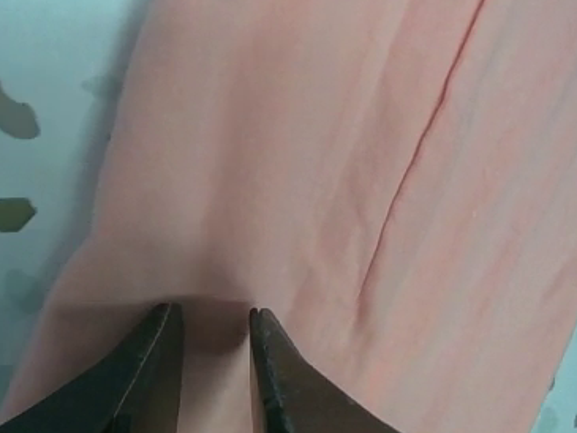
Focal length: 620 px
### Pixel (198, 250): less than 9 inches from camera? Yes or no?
yes

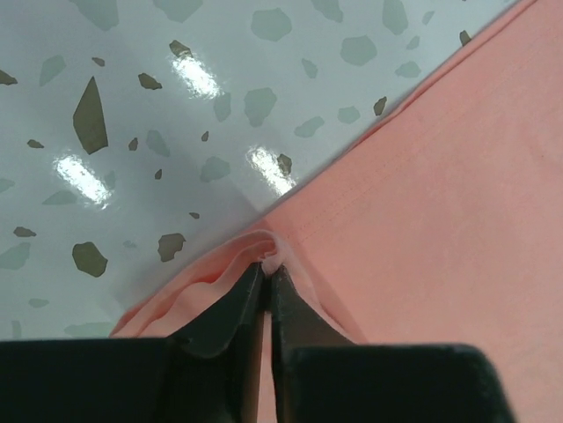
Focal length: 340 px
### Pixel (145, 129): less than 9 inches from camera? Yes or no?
yes

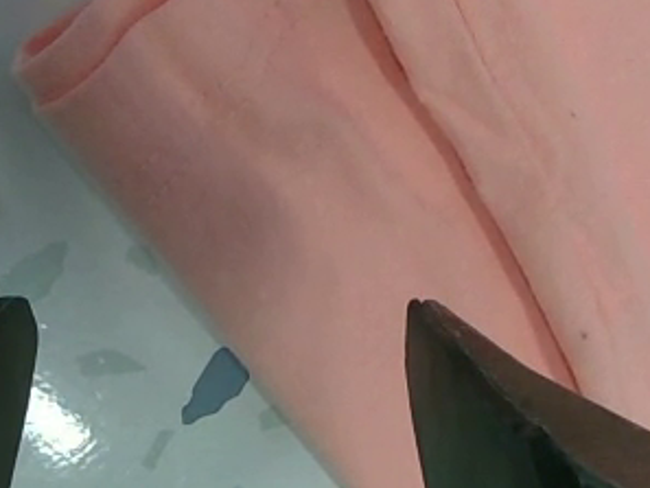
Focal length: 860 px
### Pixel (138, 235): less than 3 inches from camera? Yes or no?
no

